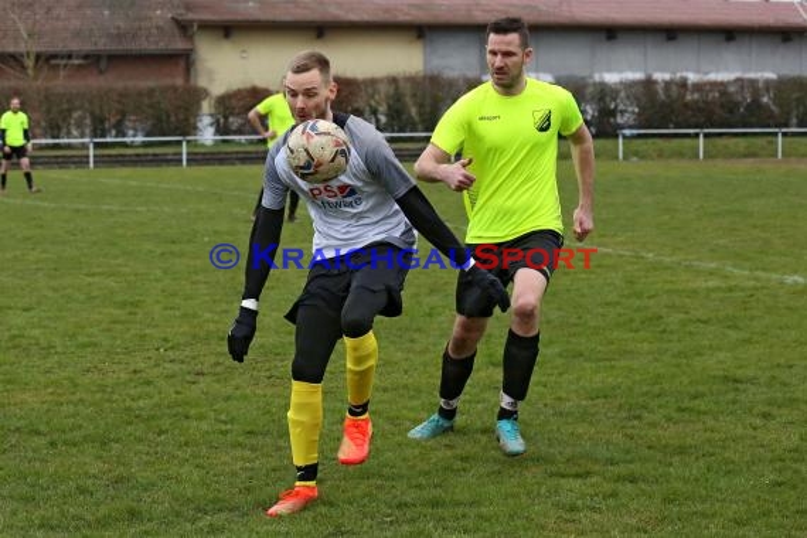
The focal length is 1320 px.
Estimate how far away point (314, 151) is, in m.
5.527
